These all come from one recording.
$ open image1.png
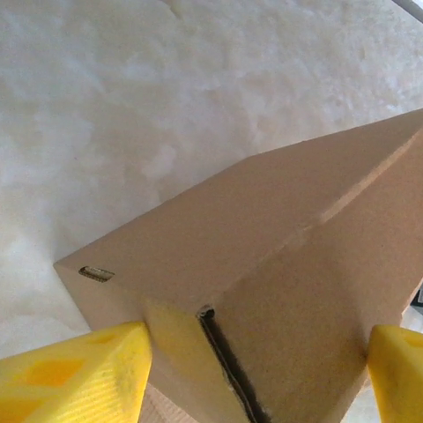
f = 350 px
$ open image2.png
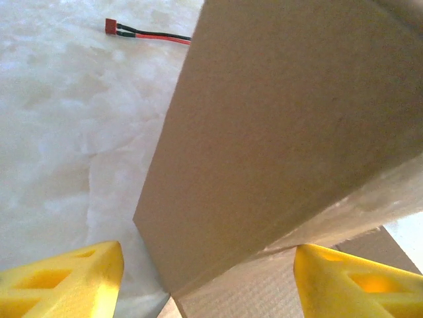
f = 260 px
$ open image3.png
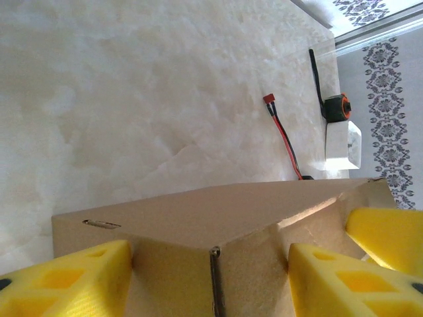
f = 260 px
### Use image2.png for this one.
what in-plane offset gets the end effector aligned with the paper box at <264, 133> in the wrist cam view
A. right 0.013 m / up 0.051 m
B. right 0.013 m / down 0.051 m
A. right 0.013 m / up 0.051 m

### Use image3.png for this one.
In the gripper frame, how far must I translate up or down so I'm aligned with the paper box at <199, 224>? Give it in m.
up 0.006 m

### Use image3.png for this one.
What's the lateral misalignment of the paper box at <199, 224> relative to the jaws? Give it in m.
left 0.004 m

